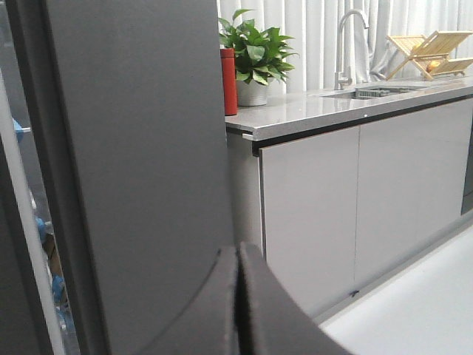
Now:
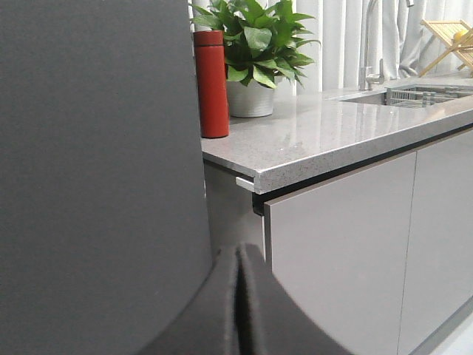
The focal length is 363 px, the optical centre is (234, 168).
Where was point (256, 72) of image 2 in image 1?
[254, 74]
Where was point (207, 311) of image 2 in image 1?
on the gripper
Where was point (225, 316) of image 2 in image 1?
on the gripper
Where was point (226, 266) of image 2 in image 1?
on the gripper
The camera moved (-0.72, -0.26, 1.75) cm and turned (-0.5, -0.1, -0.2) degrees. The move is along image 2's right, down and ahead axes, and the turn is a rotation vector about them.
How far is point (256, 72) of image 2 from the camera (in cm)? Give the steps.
Same point in image 1: (254, 74)
Lens distortion: small
With the camera's turn undone = (254, 74) rotated by (0.5, 0.1, 0.2) degrees = (255, 71)
Disparity in x = 255 − 256 = -1 px, too small to triangulate
Depth by eye ≈ 102.0 cm
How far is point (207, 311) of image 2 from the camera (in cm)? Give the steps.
Same point in image 1: it moves with the camera, so can't triangulate
Depth by eye ≈ 7.5 cm
